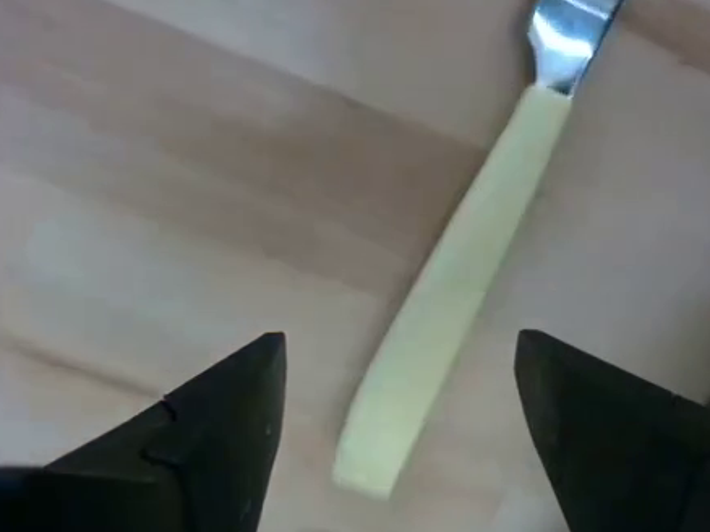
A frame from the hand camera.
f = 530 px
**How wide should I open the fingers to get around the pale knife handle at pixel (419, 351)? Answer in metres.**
~0.016 m.

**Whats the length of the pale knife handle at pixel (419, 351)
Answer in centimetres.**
~11.0 cm.

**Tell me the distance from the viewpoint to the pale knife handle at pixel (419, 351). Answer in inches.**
~5.1 in.

